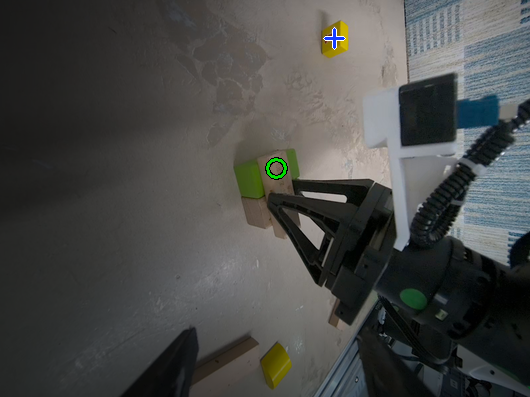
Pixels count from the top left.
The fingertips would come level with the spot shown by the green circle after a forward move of 126 millimetres.
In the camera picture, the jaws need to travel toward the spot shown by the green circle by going up.
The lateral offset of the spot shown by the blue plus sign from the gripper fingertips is 76 millimetres right.
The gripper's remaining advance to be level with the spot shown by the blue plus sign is 281 millimetres.
